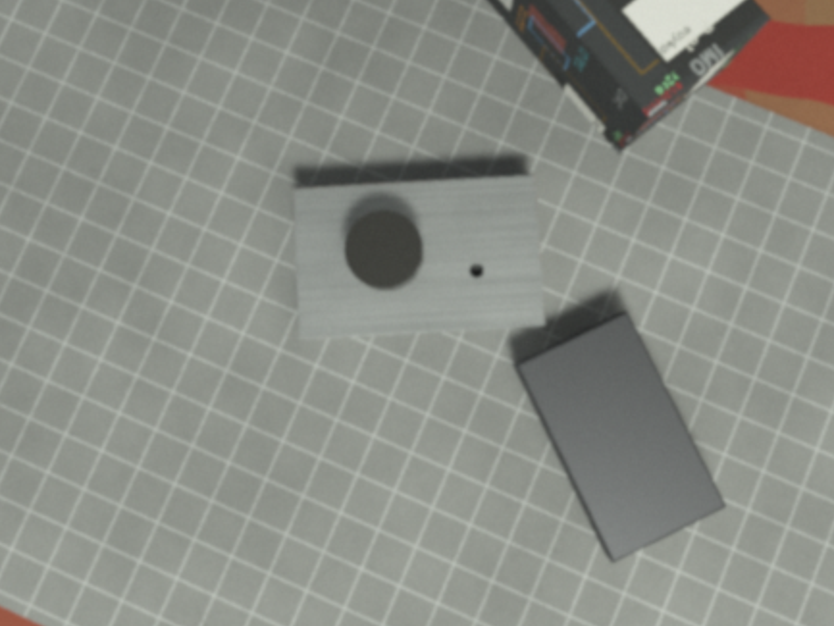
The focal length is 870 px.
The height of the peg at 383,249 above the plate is 11 mm.
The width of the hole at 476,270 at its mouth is 4 mm.
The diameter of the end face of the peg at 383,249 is 23 mm.
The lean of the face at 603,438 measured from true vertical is 90°.
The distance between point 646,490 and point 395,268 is 97 mm.
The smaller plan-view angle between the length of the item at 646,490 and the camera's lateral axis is 64°.
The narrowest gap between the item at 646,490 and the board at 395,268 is 7 mm.
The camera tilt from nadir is 4°.
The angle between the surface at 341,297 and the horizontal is 0°.
